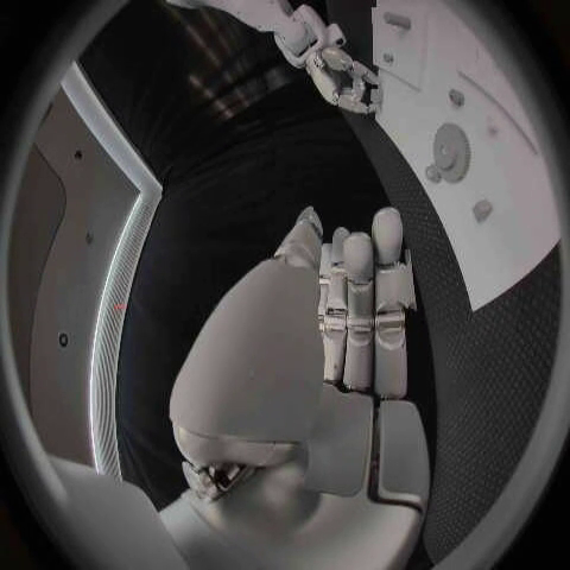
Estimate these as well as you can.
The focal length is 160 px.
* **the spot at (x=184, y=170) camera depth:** 1.30 m
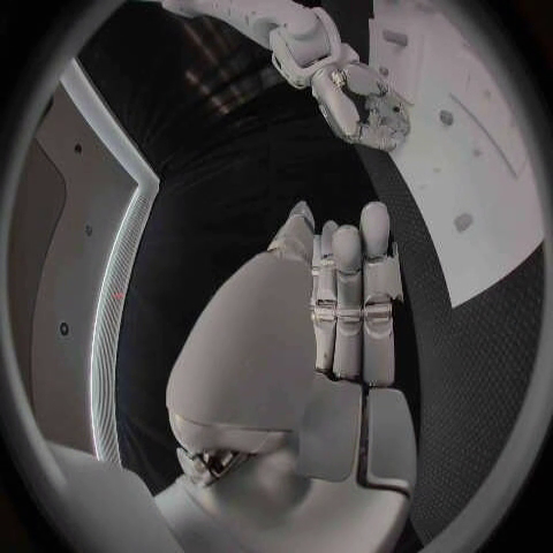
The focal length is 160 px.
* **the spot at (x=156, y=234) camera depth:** 1.12 m
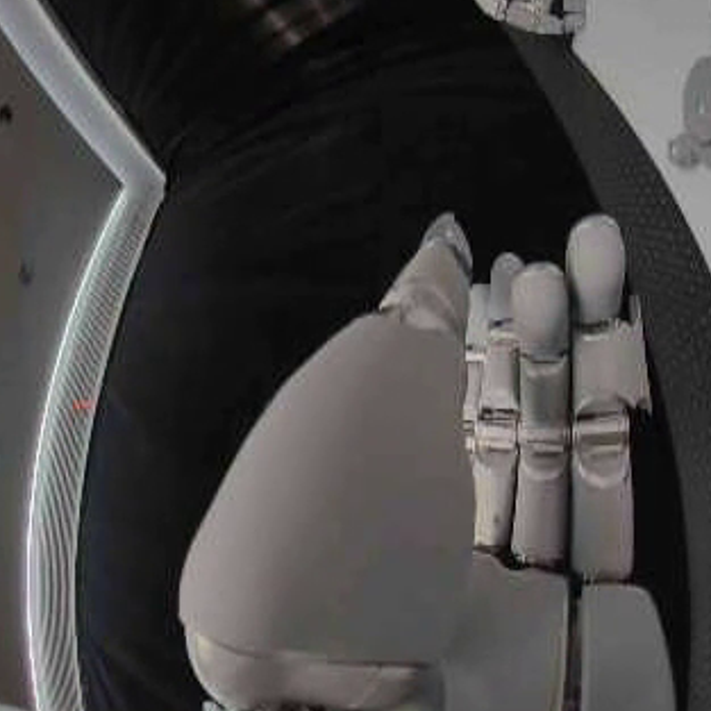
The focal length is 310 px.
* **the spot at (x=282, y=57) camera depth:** 1.12 m
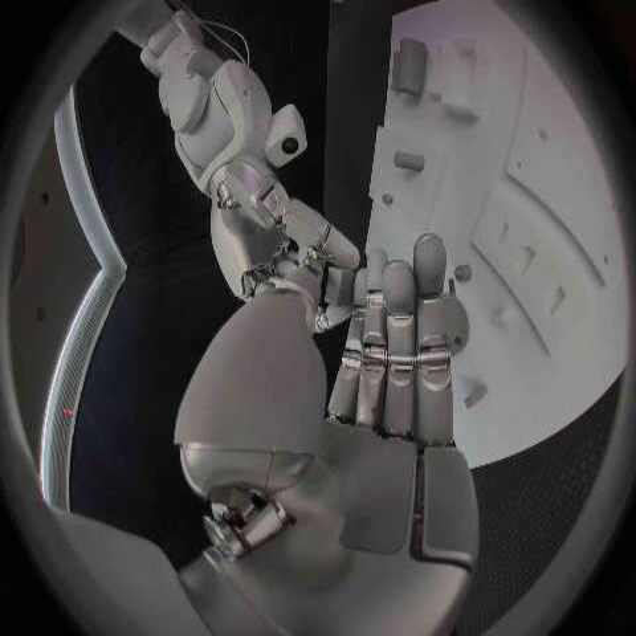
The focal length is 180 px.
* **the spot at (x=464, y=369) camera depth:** 0.17 m
